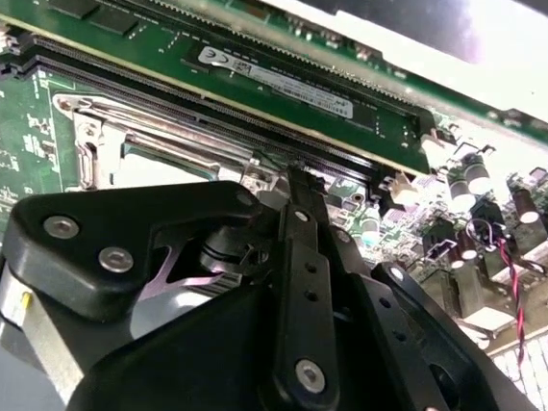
- Can you tell how far pixel (46, 67) is from the camera?
- Seen from the camera, pixel (46, 67) lies at a depth of 13.5 cm.
- Can you tell how far pixel (164, 57) is from the camera?
- Seen from the camera, pixel (164, 57) lies at a depth of 10.4 cm.
- Can you tell how far pixel (339, 162) is from the camera?
- Seen from the camera, pixel (339, 162) lies at a depth of 14.9 cm.
- Can you tell how far pixel (262, 382) is from the camera?
- Seen from the camera, pixel (262, 382) lies at a depth of 6.2 cm.
- Can you tell how far pixel (299, 102) is from the camera?
- Seen from the camera, pixel (299, 102) lies at a depth of 11.1 cm.
